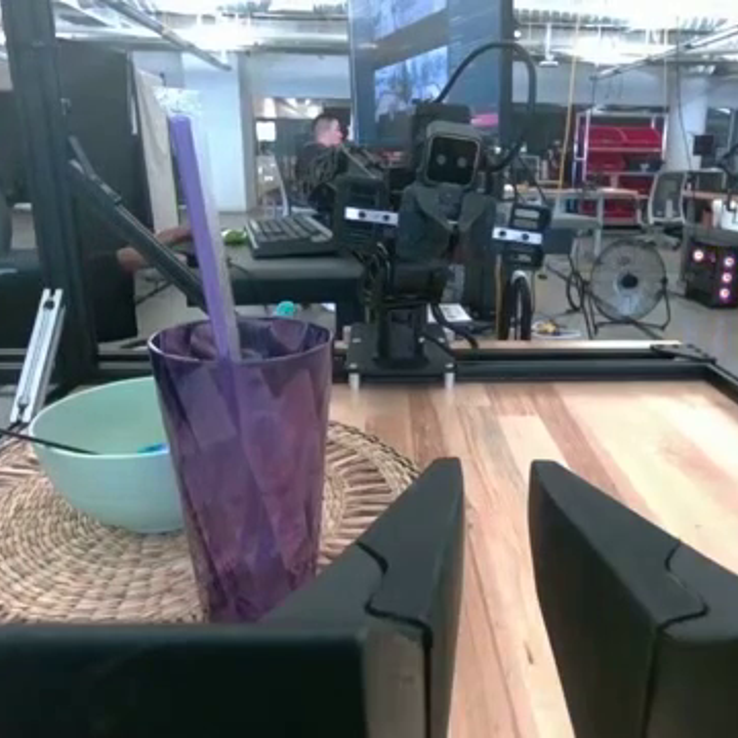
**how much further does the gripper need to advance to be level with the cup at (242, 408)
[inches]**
7.4

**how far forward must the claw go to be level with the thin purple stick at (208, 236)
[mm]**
168

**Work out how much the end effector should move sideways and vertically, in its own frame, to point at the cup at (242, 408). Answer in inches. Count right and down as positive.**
(-3.9, 2.7)

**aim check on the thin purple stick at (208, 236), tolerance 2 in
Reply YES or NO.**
NO

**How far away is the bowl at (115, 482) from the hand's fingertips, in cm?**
35.2

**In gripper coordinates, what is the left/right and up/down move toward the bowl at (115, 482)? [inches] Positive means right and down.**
(-7.9, 5.7)

